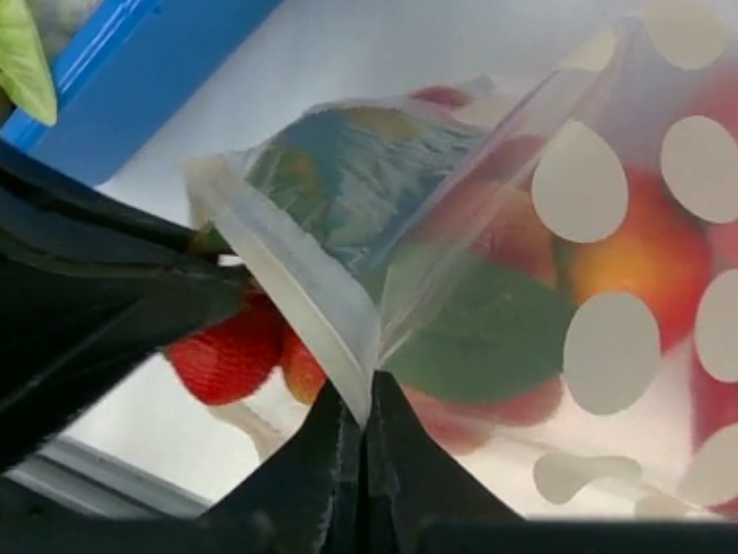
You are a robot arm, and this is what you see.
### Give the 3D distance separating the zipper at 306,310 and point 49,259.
4.9 centimetres

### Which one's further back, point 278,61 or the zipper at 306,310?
point 278,61

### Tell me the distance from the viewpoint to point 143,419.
49.5 centimetres

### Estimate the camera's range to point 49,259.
14.5 centimetres

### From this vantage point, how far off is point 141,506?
50.1 centimetres

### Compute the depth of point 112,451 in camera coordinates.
51.2 centimetres

